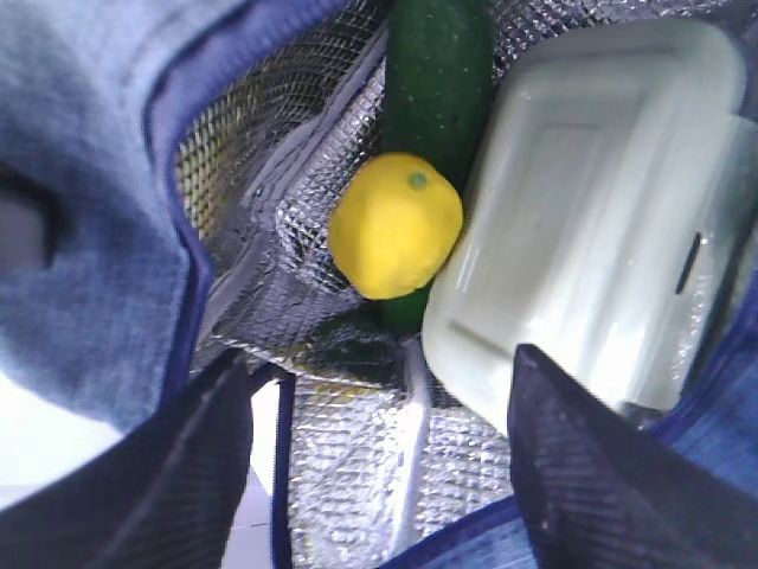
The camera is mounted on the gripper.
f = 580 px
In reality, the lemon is 0.047 m wide.
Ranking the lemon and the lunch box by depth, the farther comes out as the lemon.
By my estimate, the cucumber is 0.208 m from the camera.
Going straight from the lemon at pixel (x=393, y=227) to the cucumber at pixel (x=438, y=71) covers 0.058 m.
